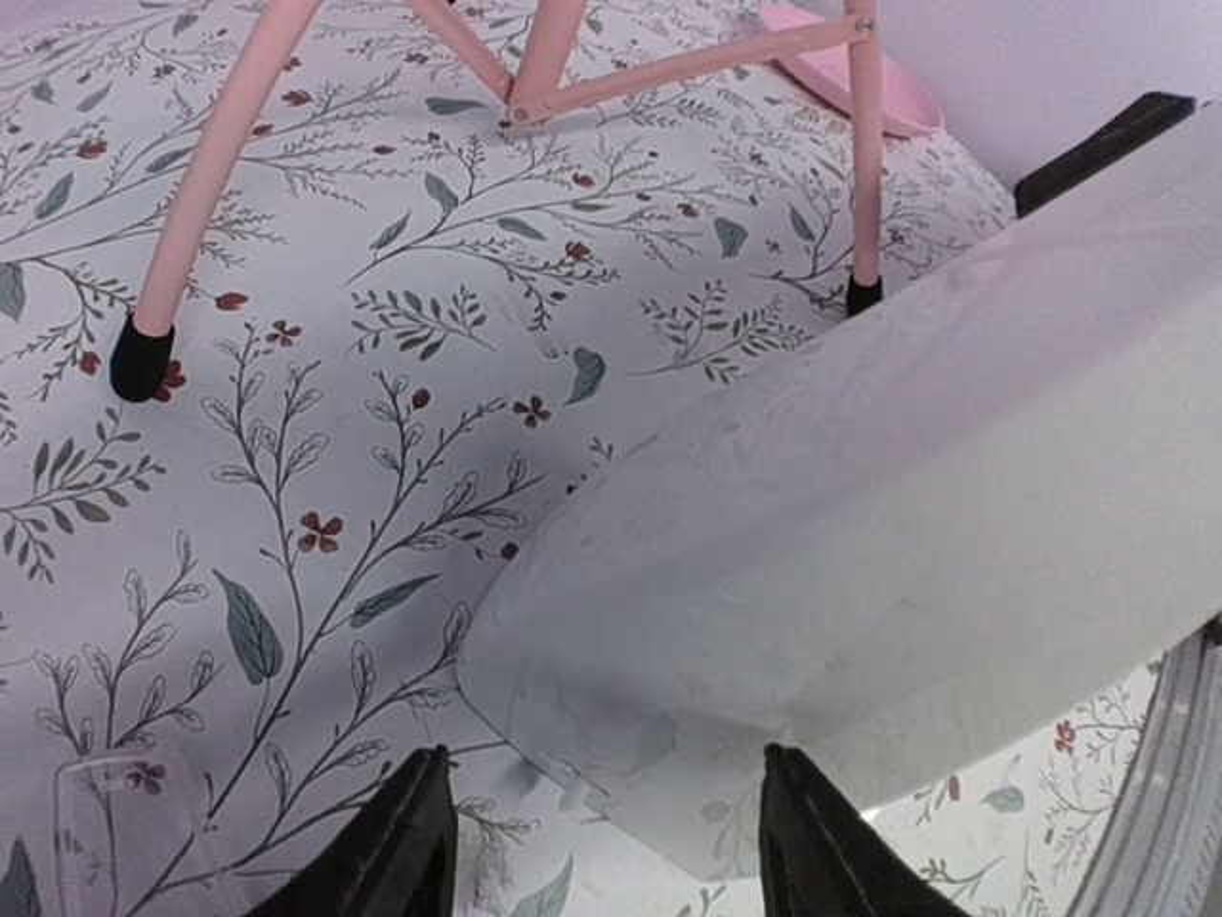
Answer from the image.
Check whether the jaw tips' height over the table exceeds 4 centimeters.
Yes

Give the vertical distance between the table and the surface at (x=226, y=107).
Around 8.7 centimeters

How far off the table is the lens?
Around 18.4 centimeters

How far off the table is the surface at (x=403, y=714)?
Around 0.0 centimeters

